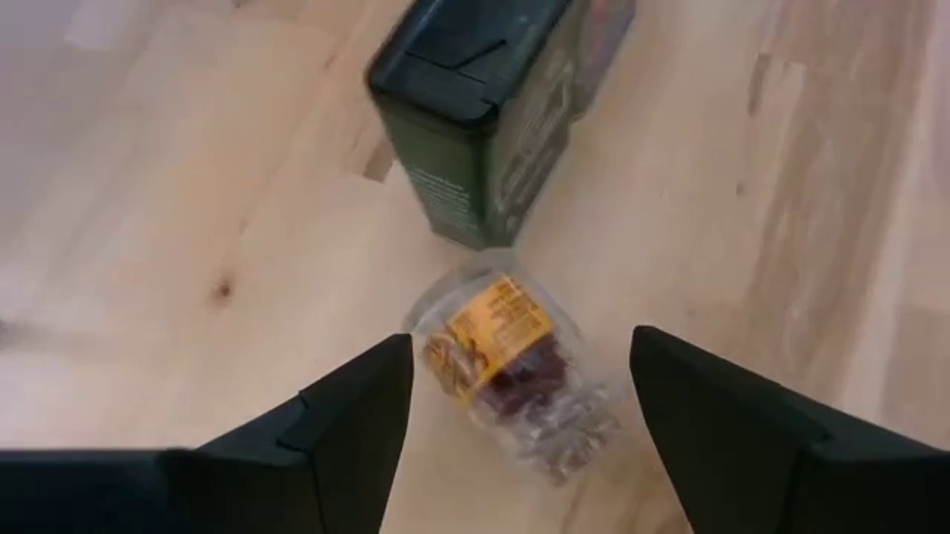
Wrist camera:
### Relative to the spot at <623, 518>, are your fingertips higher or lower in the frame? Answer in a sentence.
The fingertips are higher in the frame.

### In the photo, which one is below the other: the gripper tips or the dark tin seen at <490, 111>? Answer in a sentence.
In the photo, the gripper tips are below the dark tin seen at <490, 111>.

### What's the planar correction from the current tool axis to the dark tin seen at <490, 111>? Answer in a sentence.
To line the gripper up with the dark tin seen at <490, 111>, it should move 0.8 cm to the left and 5.3 cm up.

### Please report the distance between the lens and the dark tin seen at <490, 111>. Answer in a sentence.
The estimated depth of the dark tin seen at <490, 111> from the camera is 9.8 cm.

